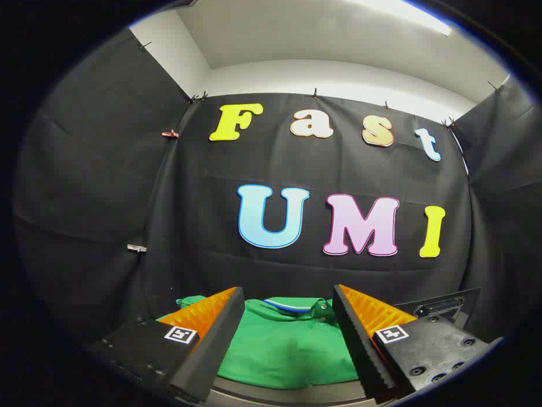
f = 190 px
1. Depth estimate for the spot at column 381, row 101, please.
Somewhere near 92.5 cm.
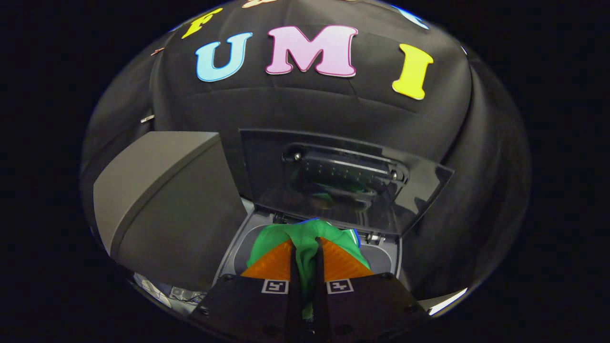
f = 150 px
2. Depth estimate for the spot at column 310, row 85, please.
Somewhere near 52.0 cm.
